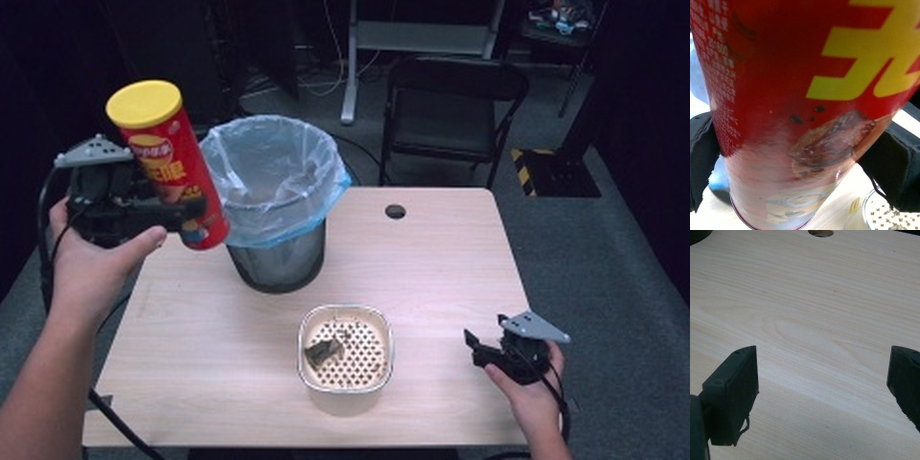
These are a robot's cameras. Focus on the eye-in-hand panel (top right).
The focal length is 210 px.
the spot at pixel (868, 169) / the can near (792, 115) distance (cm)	6.2
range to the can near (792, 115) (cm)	5.0
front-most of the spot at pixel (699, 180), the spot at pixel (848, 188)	spot at pixel (699, 180)
